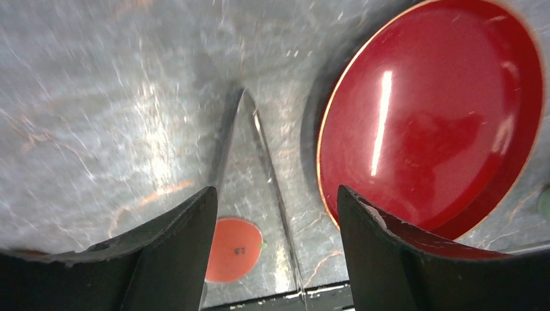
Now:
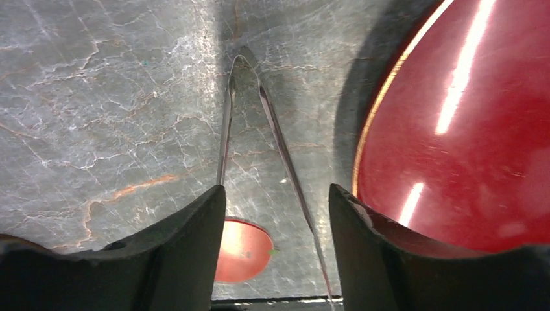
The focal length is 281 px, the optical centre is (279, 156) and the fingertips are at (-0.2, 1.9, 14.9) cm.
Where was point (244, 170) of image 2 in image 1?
[242, 173]
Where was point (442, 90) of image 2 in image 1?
[361, 112]
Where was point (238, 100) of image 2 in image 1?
[240, 122]
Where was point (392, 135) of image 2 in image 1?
[335, 141]
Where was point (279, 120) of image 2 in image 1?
[266, 134]
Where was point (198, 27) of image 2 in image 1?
[217, 77]
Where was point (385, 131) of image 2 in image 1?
[331, 139]
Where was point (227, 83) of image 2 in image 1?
[234, 111]
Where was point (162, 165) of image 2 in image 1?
[183, 174]
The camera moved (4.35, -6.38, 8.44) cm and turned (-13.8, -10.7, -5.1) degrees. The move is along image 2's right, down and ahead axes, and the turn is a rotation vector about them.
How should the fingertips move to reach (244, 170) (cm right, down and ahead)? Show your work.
Match in image 1: (242, 173)
Lens distortion: small
With the camera's turn undone = (242, 173) rotated by (13.8, 10.7, 5.1) degrees = (296, 104)
Parallax in y = 104 - 170 = -66 px
Pixels from centre = 104 - 156 = -52 px
Depth = (focal length × move down - pixels from centre × move ahead) / parallax = (281 × (-6.38) - (-52) × 8.44) / (-66) = (-1792.78 - (-438.88)) / (-66) = -1353.9 / (-66) = 20.5 cm
Right of the camera = (x - centre x) × depth / focal length = (244 - 279) × 20.5 / 281 = -2.6 cm
Down from the camera = (y - centre y) × depth / focal length = (170 - 156) × 20.5 / 281 = 1.0 cm
From the fingertips = (right, down, depth) - fingertips = (-2.6, 1.0, 20.5) - (-0.2, 1.9, 14.9) = (-2.4, -0.9, 5.6) cm
Between the fingers? no
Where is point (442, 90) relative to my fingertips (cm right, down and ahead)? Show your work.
Match in image 1: (361, 112)
Lens distortion: small
With the camera's turn undone = (361, 112) rotated by (13.8, 10.7, 5.1) degrees = (438, 43)
Parallax in y = 43 - 90 = -47 px
Pixels from centre = 43 - 156 = -113 px
Depth = (focal length × move down - pixels from centre × move ahead) / parallax = (281 × (-6.38) - (-113) × 8.44) / (-47) = (-1792.78 - (-953.72)) / (-47) = -839.06 / (-47) = 17.9 cm
Right of the camera = (x - centre x) × depth / focal length = (442 - 279) × 17.9 / 281 = 10.4 cm
Down from the camera = (y - centre y) × depth / focal length = (90 - 156) × 17.9 / 281 = -4.2 cm
From the fingertips = (right, down, depth) - fingertips = (10.4, -4.2, 17.9) - (-0.2, 1.9, 14.9) = (10.6, -6.1, 3.0) cm
Between the fingers? no
